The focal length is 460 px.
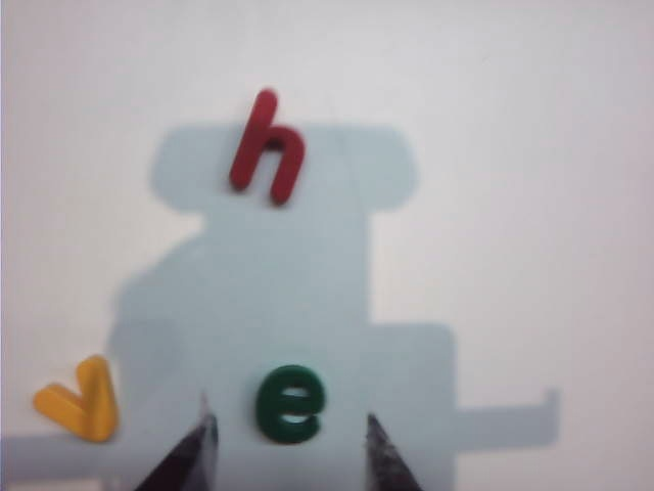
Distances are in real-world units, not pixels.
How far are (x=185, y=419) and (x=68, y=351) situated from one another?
0.041m

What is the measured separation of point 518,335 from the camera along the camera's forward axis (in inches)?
6.32

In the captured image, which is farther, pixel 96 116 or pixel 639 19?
pixel 639 19

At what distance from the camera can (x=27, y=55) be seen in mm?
141

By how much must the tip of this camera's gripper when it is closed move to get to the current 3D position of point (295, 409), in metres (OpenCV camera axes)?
(-0.003, 0.016, 0.053)

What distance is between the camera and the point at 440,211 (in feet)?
0.515

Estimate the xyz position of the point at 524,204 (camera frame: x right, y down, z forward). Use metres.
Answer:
(0.066, -0.014, 0.160)

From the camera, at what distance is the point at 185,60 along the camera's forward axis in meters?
0.146

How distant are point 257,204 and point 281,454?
0.266ft

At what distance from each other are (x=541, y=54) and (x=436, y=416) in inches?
5.05

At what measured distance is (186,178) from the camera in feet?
0.482

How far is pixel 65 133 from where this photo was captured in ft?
0.467

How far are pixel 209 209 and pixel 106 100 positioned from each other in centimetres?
4.5

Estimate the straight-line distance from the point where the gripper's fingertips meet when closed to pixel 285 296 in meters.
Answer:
0.059

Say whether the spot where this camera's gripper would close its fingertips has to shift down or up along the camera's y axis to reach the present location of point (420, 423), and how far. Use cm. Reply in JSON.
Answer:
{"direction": "down", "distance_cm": 2.3}

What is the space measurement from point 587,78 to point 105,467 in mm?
204

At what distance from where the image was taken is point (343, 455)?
0.153 m

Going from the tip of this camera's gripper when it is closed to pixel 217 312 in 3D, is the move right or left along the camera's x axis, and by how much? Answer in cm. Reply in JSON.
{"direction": "left", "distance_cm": 2.8}

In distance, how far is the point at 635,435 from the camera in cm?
16.6

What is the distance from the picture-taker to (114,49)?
14.4cm

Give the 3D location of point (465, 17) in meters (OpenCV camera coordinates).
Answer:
(0.045, -0.076, 0.157)

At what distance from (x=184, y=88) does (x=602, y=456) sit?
0.189 metres

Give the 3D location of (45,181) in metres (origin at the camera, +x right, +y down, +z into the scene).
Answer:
(-0.087, -0.019, 0.142)
